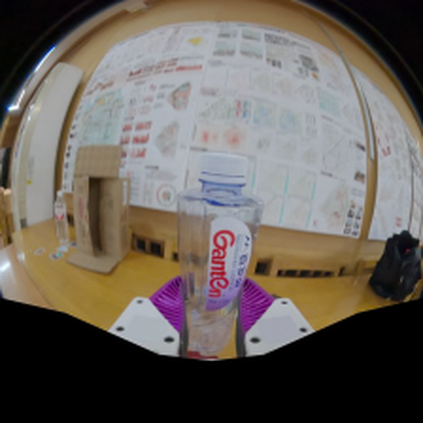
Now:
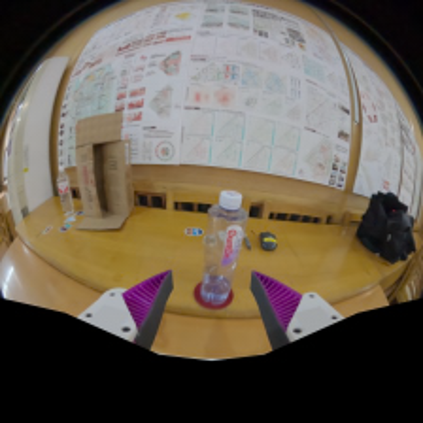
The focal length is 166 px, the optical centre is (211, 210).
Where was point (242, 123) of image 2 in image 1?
[253, 169]
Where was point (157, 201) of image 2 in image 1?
[156, 247]
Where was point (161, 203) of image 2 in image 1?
[160, 250]
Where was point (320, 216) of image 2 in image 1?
[332, 269]
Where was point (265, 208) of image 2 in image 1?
[273, 265]
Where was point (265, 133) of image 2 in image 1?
[277, 180]
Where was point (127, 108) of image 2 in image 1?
[132, 142]
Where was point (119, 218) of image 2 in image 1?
[111, 261]
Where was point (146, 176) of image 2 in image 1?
[145, 220]
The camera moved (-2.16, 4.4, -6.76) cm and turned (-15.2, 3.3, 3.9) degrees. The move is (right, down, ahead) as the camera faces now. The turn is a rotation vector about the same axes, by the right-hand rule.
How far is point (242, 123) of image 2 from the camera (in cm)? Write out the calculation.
Same point in image 1: (253, 169)
Lens distortion: too large to triangulate
Depth ≈ 58.0 cm
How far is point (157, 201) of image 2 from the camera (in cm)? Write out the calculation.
Same point in image 1: (156, 247)
Lens distortion: small
Corrected for the turn = (156, 247) rotated by (15.2, -3.3, -3.9) degrees = (148, 207)
Parallax in x = 148 - 157 = -9 px, too small to triangulate
Depth ≈ 77.0 cm
